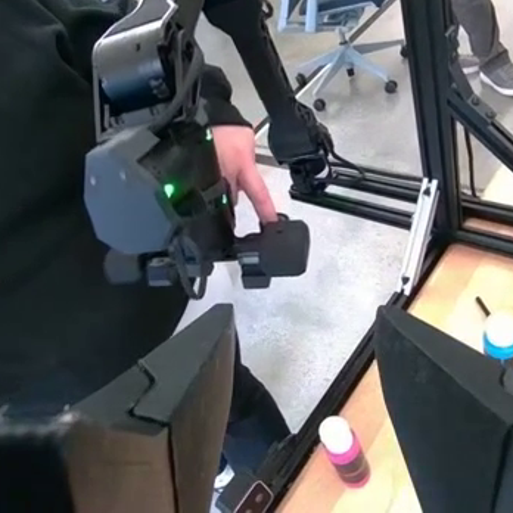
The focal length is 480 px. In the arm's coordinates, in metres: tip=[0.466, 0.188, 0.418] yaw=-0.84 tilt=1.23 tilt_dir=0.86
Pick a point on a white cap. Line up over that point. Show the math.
White cap: pixel (333, 426)
Where the gripper would land: below the image
Gap right in the image ≈ -0.055 m
Gap up in the image ≈ 0.145 m
Image right, in the arm's axes = (cos(yaw), sin(yaw)) = (cos(-0.84), sin(-0.84)) = (0.667, -0.745)
Image up, in the arm's axes = (-sin(yaw), cos(yaw)) = (0.745, 0.667)
Move = gap right · image right + gap up · image up = -0.055 · (0.667, -0.745) + 0.145 · (0.745, 0.667) = (0.071, 0.138) m
Goal = tip + move = (0.466, 0.188) + (0.071, 0.138) = (0.537, 0.326) m
Length of the move = √(0.071² + 0.138²) = 0.155 m
Lined up already (within 0.02 m)? 0.155 ≥ 0.02, so no
